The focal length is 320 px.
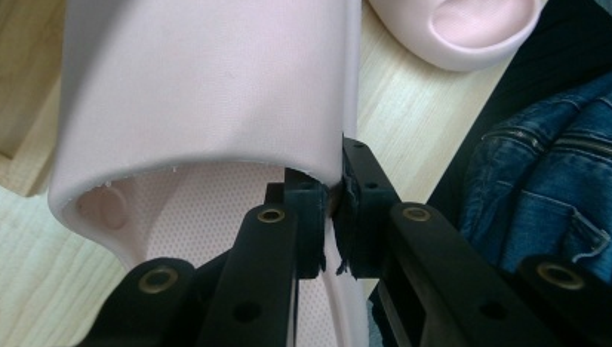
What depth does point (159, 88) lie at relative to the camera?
90 millimetres

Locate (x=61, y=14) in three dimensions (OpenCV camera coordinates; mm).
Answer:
(-176, -115, 227)

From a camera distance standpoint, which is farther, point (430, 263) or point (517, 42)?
point (517, 42)

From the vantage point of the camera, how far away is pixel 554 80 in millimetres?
355

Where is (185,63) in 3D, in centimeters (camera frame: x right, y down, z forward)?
(-3.4, -3.2, 9.1)

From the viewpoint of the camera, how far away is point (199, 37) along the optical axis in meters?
0.092

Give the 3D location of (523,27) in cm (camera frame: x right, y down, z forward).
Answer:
(15.9, -10.7, 23.4)

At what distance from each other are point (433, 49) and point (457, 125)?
0.074m

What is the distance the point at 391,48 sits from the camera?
0.869 feet

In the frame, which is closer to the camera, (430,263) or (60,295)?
(430,263)

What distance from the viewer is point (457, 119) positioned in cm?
27.9

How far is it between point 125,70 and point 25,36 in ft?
0.687

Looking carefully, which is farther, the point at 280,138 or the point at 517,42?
the point at 517,42

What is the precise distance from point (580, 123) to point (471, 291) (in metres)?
0.312

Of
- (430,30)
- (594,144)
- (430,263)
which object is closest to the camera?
(430,263)

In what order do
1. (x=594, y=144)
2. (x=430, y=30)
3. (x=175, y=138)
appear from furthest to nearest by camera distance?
(x=594, y=144)
(x=430, y=30)
(x=175, y=138)

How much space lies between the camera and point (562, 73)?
35.5cm

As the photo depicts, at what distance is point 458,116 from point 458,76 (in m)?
0.034

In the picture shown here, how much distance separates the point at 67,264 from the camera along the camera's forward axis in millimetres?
247

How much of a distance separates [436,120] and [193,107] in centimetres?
23.9

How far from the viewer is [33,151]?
0.768ft

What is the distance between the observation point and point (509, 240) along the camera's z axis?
0.293m

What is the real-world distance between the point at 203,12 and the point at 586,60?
43.4 centimetres
